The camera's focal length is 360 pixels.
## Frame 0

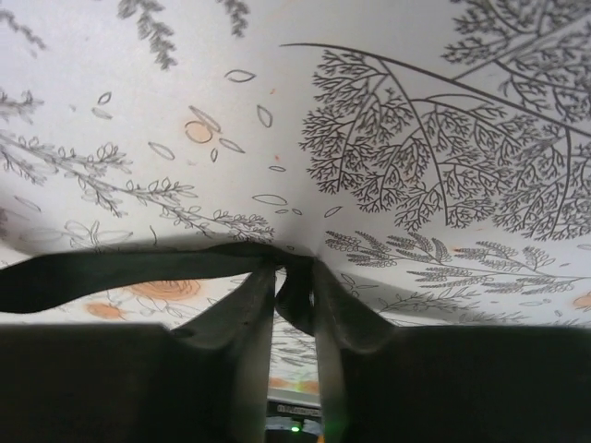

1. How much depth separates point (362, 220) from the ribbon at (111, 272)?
It's 26 millimetres farther away.
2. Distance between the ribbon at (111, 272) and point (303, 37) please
Around 124 millimetres.
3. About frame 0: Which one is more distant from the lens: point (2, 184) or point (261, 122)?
The more distant is point (2, 184).
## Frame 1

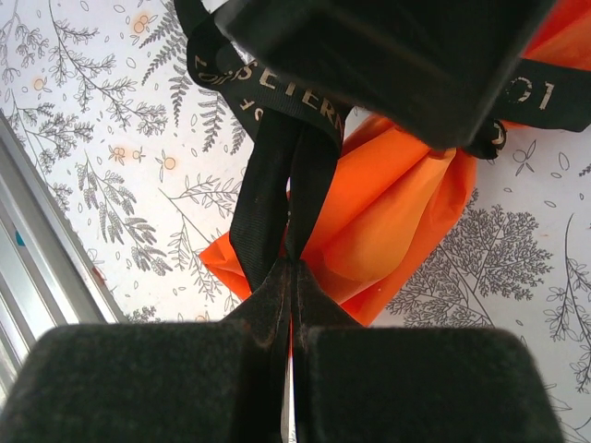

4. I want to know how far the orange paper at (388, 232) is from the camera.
Somewhere near 148 millimetres.
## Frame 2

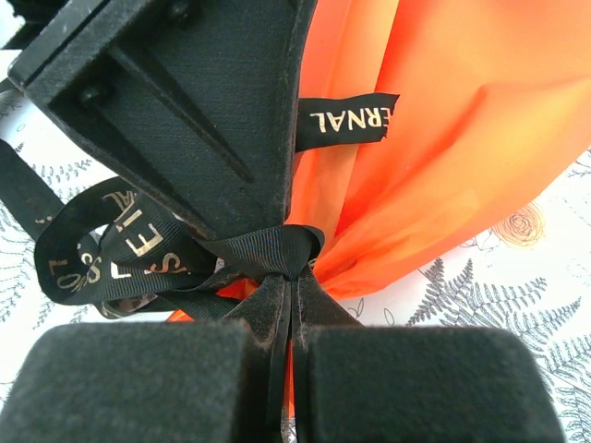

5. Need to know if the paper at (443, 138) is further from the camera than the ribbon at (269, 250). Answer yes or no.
Yes
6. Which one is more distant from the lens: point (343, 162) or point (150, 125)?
It would be point (343, 162).
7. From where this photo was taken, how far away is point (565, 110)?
Around 185 millimetres.
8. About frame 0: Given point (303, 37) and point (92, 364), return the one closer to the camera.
It's point (92, 364).
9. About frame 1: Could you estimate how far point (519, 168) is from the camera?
Roughly 194 millimetres from the viewpoint.
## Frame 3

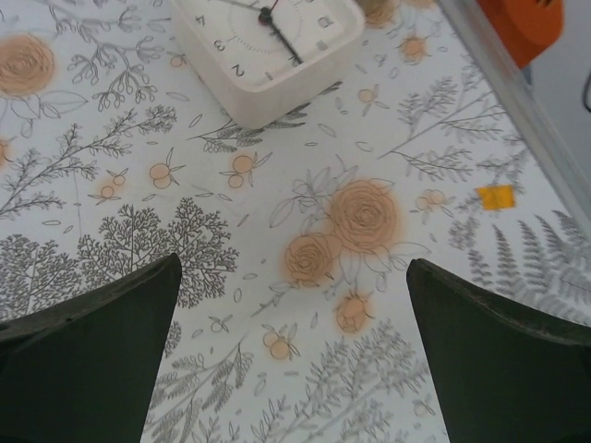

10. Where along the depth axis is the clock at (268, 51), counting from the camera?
That's 194 millimetres.
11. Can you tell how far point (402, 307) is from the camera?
Roughly 209 millimetres.
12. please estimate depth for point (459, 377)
About 103 millimetres from the camera.
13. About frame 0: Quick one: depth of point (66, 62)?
Depth: 86 millimetres.
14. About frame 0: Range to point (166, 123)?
It's about 98 millimetres away.
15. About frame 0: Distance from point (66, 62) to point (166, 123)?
About 26 millimetres, straight-line.
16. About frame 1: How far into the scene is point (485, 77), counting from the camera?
Roughly 83 millimetres from the viewpoint.
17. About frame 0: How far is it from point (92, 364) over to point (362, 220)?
Somewhere around 102 millimetres.
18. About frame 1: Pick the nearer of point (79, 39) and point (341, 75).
Closer: point (341, 75)
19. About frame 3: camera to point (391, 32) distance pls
Around 239 millimetres.
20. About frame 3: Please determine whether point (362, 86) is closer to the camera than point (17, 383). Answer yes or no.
No
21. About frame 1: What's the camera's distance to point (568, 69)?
Roughly 142 millimetres.
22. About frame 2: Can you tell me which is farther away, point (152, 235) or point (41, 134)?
I'd go with point (41, 134).
